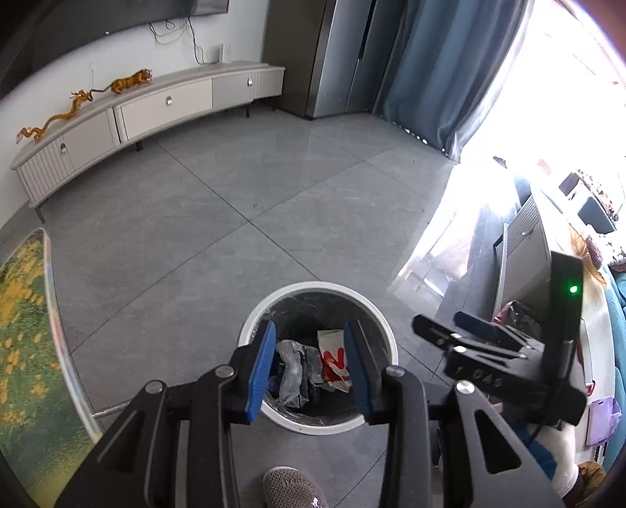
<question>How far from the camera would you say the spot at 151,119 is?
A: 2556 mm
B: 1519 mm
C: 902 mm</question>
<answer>C</answer>
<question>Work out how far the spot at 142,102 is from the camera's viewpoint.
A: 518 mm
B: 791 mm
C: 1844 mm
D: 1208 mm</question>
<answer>B</answer>
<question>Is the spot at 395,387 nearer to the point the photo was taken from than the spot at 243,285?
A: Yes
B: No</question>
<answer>A</answer>
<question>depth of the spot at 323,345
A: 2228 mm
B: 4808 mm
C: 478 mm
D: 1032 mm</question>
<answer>C</answer>
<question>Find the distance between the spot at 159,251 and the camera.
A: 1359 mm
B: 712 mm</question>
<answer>B</answer>
